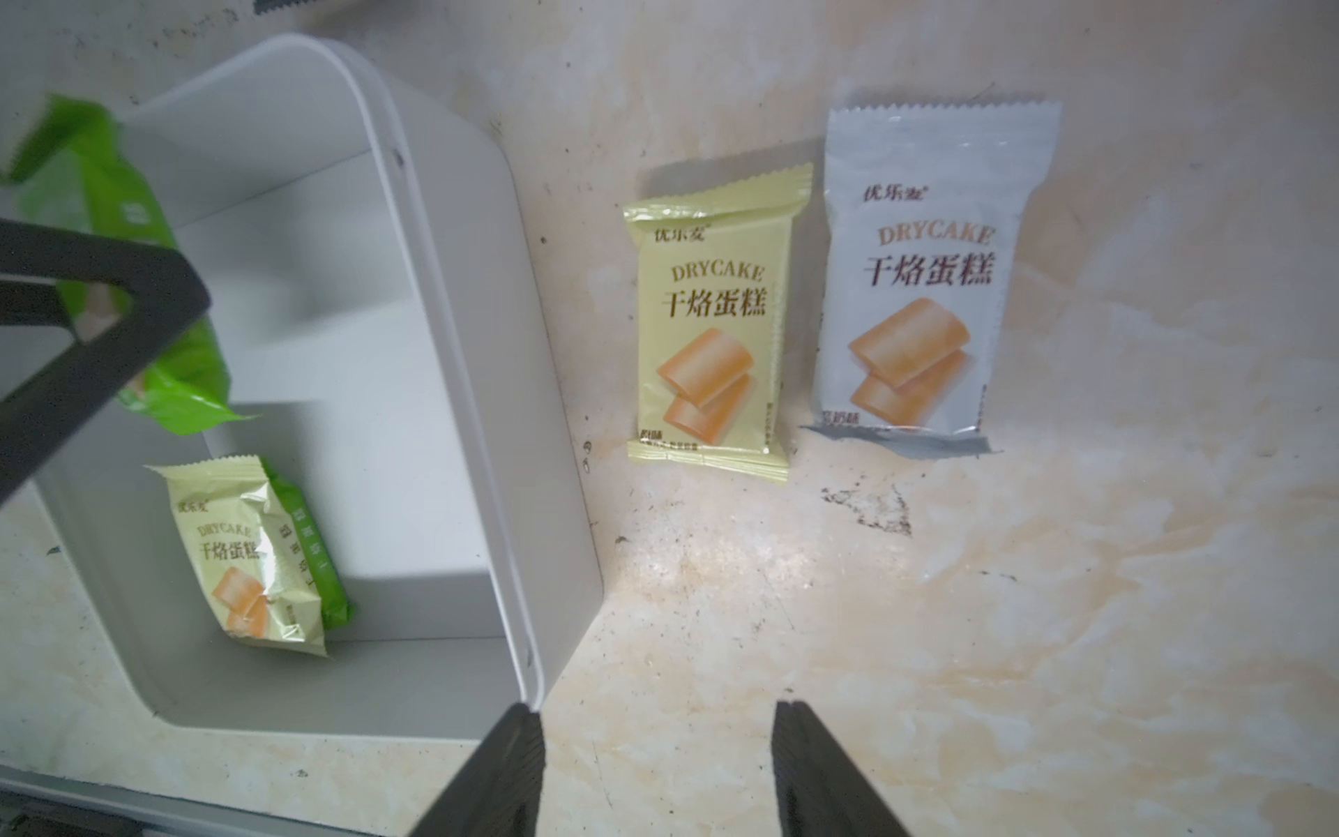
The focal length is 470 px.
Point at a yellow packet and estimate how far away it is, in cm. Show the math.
Location: (238, 557)
Opposite edges: (207, 460), (289, 648)
Span in pixels = √((289 - 207)² + (648 - 460)²) = 205 px
Actual span ≈ 7.9 cm
Depth = focal length · actual span / span in pixels = 470 · 7.9 / 205 = 18.1 cm
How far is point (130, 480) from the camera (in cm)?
18.7
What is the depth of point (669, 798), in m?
0.207
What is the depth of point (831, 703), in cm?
17.7
